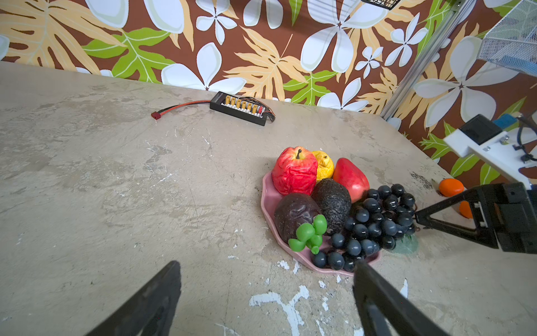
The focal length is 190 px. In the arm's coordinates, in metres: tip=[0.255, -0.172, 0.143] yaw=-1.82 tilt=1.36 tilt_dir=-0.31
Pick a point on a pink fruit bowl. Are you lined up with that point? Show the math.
Pink fruit bowl: at (271, 197)
Where the gripper would land if lowered vertically: below the image
Error right in the image ~ 0.040 m
Error up in the image ~ 0.156 m
Image right, in the arm's axes = (cos(yaw), sin(yaw)) = (cos(-1.82), sin(-1.82)) = (-0.247, -0.969)
Image up, in the arm's axes = (-sin(yaw), cos(yaw)) = (0.969, -0.247)
Move = error right * image right + error up * image up = 0.040 * (-0.247, -0.969) + 0.156 * (0.969, -0.247) = (0.141, -0.077) m
Goal = tip + move = (0.255, -0.172) + (0.141, -0.077) = (0.396, -0.249) m
Length of the move = sqrt(0.141**2 + (-0.077)**2) = 0.161 m
Lined up (within 0.02 m)? 0.161 >= 0.02, so no
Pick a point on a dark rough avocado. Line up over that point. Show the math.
Dark rough avocado: at (331, 196)
Where the gripper would land if lowered vertically: below the image
Error right in the image ~ 0.111 m
Error up in the image ~ 0.133 m
Image right, in the arm's axes = (cos(yaw), sin(yaw)) = (cos(-1.82), sin(-1.82)) = (-0.247, -0.969)
Image up, in the arm's axes = (-sin(yaw), cos(yaw)) = (0.969, -0.247)
Move = error right * image right + error up * image up = 0.111 * (-0.247, -0.969) + 0.133 * (0.969, -0.247) = (0.101, -0.140) m
Goal = tip + move = (0.255, -0.172) + (0.101, -0.140) = (0.356, -0.312) m
Length of the move = sqrt(0.101**2 + (-0.140)**2) = 0.173 m
Lined up already (within 0.02 m)? 0.173 >= 0.02, so no
